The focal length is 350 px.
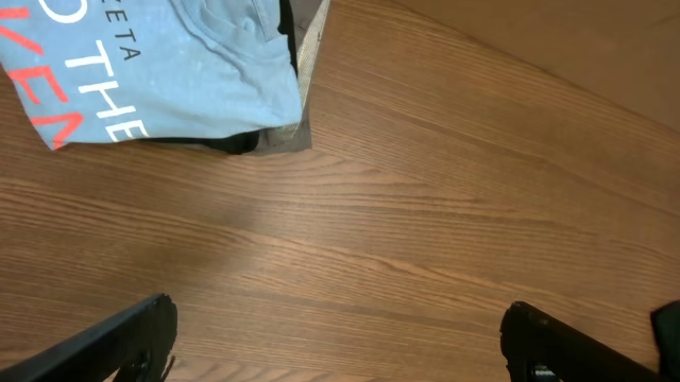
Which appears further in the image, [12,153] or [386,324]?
[386,324]

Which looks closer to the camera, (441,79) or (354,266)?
(354,266)

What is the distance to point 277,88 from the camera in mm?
342

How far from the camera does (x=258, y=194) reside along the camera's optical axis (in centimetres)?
43.7

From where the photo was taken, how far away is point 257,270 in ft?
1.42

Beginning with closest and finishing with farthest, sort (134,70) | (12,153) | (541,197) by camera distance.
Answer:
(134,70), (12,153), (541,197)

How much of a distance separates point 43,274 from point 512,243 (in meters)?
0.63

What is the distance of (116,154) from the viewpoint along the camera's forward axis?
388mm

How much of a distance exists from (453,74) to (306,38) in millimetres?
252

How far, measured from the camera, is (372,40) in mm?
501

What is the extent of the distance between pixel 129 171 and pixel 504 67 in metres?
0.58

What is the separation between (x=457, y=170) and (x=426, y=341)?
0.26 metres

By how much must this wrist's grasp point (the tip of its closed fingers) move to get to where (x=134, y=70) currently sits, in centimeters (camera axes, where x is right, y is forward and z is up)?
(-18.1, 20.4, 14.0)

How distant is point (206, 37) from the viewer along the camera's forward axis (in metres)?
0.31

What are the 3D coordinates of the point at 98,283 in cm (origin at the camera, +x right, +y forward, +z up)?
(-26.8, 37.6, -10.1)

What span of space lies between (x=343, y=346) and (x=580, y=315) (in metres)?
0.45

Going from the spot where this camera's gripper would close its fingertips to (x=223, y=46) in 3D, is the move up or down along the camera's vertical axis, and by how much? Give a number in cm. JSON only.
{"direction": "up", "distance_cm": 16.7}

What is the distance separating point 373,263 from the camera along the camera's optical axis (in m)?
0.48

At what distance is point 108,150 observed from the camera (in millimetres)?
386

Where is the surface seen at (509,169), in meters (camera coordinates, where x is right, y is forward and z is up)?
(0.278, 0.570, 0.037)

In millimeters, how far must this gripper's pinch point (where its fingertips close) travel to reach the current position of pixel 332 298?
382

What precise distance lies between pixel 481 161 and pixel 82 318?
569 mm

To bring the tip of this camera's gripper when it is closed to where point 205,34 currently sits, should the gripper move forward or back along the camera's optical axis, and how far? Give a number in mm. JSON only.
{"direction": "forward", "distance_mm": 215}

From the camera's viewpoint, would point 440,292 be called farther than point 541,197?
No

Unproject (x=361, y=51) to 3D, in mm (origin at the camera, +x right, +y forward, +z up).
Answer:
(29, 495, 202)

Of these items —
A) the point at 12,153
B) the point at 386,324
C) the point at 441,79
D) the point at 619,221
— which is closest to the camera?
the point at 12,153

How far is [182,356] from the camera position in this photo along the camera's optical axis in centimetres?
39.9
